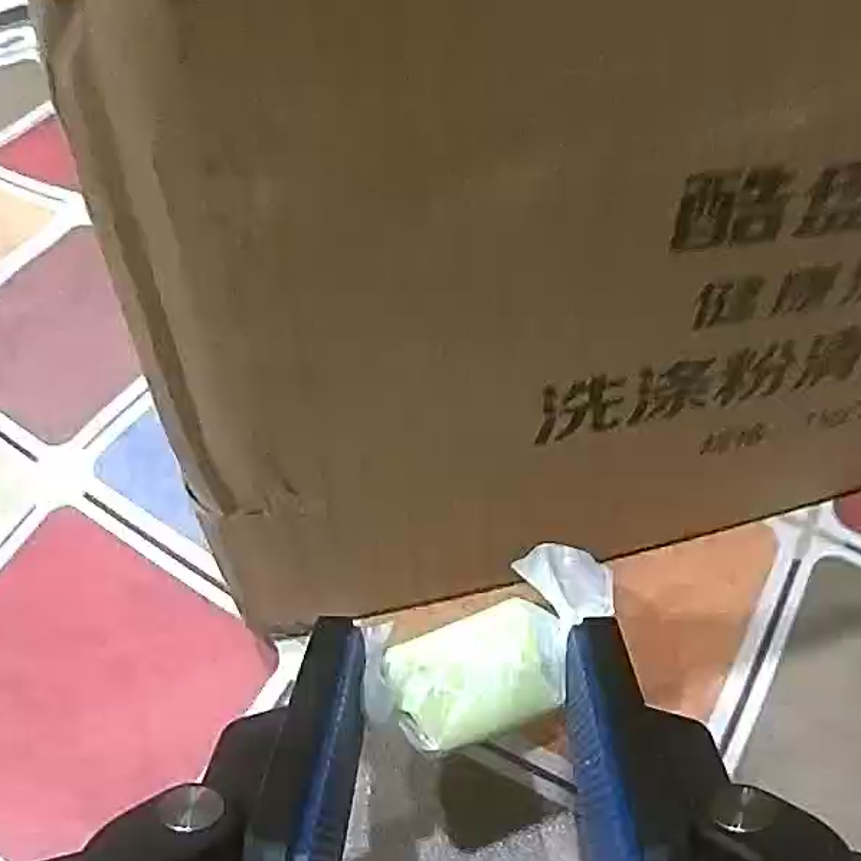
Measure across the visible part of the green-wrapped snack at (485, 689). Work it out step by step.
Actual size: about 1.7 cm
Edge pixels: (458, 621), (502, 732)
Size in pixels = sqrt((502 - 458)^2 + (732 - 621)^2) = 119 px
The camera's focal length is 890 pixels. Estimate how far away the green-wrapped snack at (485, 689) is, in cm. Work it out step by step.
Depth = focal length * actual size / size in pixels = 890 * 1.7 / 119 = 12.7 cm
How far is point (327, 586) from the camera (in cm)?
14.9
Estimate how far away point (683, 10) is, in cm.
8.1
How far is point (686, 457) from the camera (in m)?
0.147
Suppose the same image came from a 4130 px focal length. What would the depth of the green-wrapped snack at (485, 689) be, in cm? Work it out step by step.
Depth = focal length * actual size / size in pixels = 4130 * 1.7 / 119 = 59.0 cm
